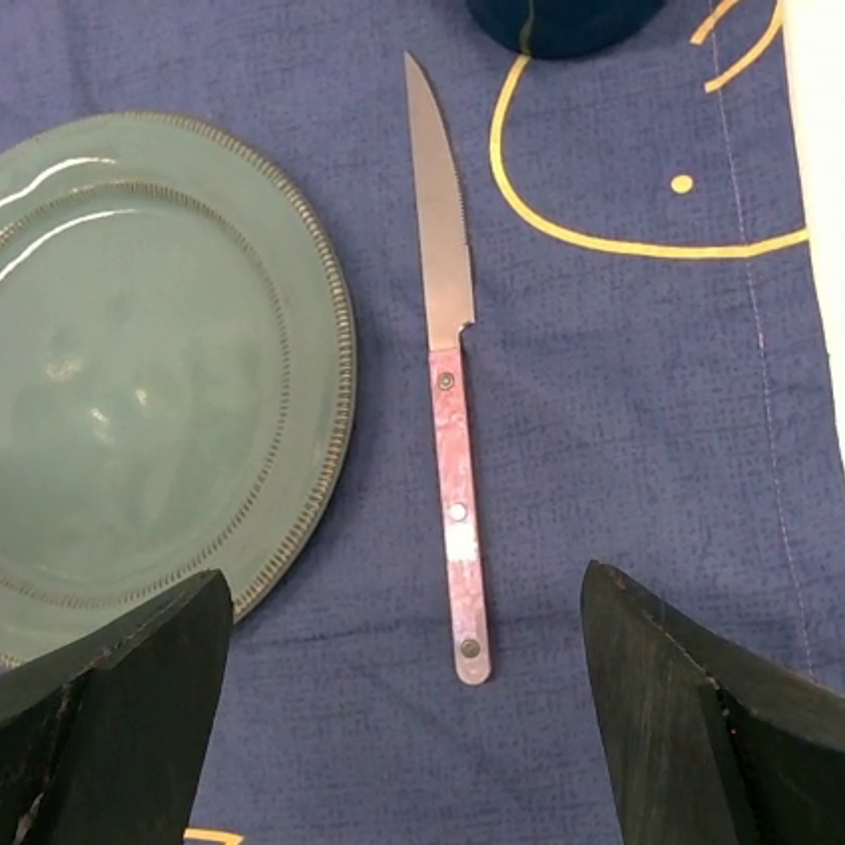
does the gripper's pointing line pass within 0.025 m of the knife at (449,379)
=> No.
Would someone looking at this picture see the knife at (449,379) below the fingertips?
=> No.
